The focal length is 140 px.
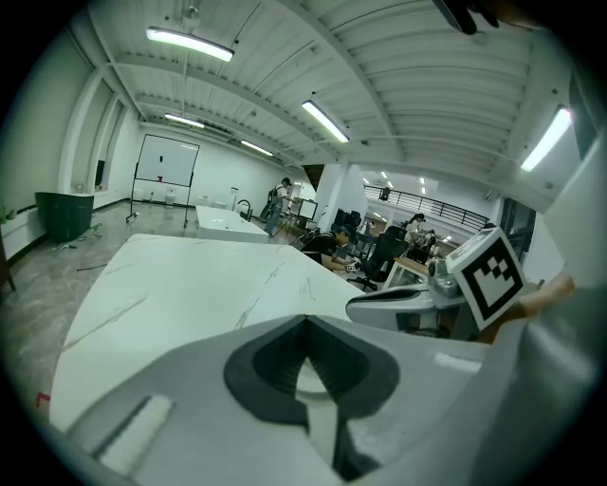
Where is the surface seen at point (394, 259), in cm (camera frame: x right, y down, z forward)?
(116.6, 22.0, 168.7)

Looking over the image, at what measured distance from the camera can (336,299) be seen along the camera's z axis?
398 mm

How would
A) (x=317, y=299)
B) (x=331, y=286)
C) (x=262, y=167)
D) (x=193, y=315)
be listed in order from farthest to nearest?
(x=262, y=167) > (x=331, y=286) > (x=317, y=299) > (x=193, y=315)

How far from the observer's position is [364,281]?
2.28 meters

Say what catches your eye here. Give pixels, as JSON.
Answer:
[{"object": "plate", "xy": [309, 383]}]

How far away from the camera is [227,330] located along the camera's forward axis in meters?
0.20

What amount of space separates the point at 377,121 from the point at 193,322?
3.17 meters

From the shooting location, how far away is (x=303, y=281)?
0.45m

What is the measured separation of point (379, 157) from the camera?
2.79 metres

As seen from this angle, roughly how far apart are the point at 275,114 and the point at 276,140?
1.72 meters

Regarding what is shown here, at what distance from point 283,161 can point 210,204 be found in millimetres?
3122

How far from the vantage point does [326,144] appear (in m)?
3.34

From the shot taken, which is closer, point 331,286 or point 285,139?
point 331,286

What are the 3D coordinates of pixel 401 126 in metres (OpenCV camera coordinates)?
(1.630, -1.963, 1.731)

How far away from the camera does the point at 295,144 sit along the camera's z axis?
13.003 ft

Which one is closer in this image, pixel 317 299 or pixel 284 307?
pixel 284 307

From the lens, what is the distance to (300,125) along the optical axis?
271.9cm

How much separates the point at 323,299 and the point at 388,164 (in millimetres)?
3607
